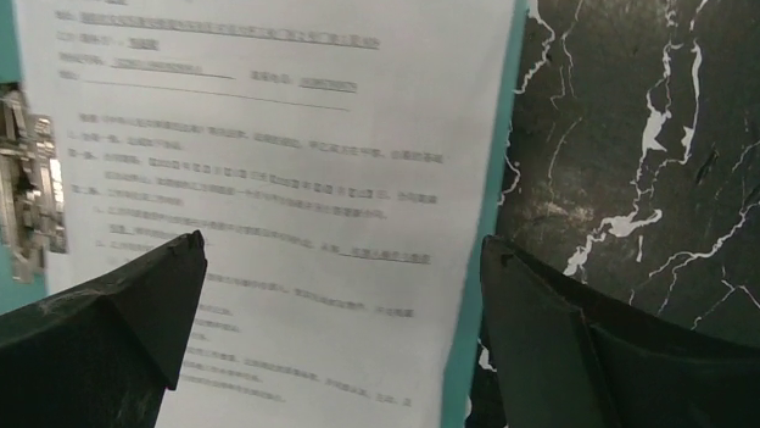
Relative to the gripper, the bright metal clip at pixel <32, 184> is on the left.
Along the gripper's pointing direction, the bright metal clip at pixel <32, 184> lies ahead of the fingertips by 83mm.
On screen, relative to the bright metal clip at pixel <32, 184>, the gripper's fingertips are lower.
